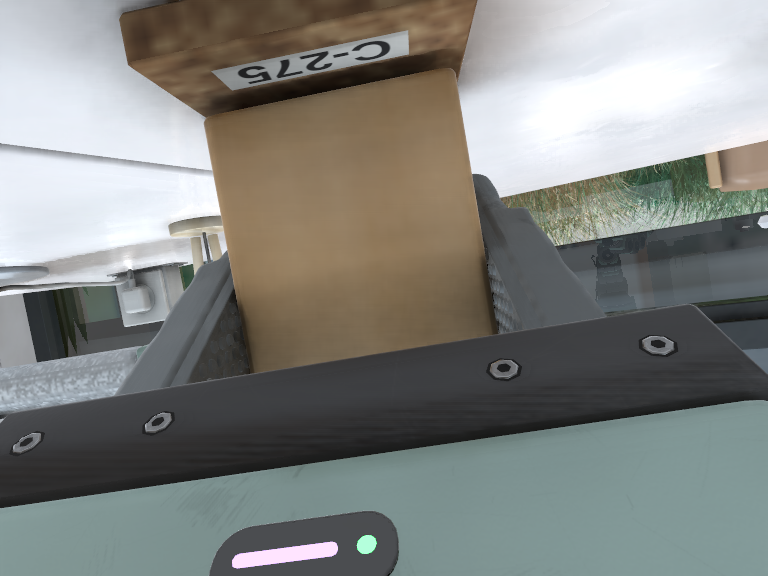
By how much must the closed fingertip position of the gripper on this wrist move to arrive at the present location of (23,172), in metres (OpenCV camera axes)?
(-0.141, -0.024, 0.018)

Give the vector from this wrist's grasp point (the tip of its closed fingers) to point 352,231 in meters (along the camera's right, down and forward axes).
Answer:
(-0.002, 0.009, -0.058)

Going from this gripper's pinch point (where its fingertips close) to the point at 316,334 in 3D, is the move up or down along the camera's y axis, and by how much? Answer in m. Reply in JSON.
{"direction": "down", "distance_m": 0.035}

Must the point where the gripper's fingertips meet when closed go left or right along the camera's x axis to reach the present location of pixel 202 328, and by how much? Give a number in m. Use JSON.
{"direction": "left", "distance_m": 0.037}

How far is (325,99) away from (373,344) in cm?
6.3

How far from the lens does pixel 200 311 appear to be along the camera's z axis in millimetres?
123

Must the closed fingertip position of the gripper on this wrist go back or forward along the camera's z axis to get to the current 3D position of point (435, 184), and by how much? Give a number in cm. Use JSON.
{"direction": "back", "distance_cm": 6.0}

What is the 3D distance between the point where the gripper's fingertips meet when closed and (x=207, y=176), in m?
0.126

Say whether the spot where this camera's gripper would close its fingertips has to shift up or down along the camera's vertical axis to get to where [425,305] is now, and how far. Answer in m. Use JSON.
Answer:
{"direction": "down", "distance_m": 0.028}

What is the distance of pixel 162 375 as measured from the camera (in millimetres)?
102

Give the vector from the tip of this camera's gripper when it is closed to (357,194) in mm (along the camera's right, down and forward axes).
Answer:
(-1, 0, -59)

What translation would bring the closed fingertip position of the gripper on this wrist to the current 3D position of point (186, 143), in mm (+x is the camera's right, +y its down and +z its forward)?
(-74, -35, 18)

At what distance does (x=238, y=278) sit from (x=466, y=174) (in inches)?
2.51

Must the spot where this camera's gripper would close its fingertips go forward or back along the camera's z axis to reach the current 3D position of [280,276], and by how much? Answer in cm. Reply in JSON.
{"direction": "back", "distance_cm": 5.6}

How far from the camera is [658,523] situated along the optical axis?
0.046 m

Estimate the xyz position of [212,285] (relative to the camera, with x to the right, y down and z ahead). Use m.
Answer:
(-0.046, -0.001, 0.134)

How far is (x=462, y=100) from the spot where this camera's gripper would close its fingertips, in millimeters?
72

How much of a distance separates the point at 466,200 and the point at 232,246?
0.061 meters

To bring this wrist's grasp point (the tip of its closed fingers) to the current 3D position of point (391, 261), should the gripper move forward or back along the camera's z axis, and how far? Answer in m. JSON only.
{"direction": "back", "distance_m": 0.058}

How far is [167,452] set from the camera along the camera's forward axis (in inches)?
2.65
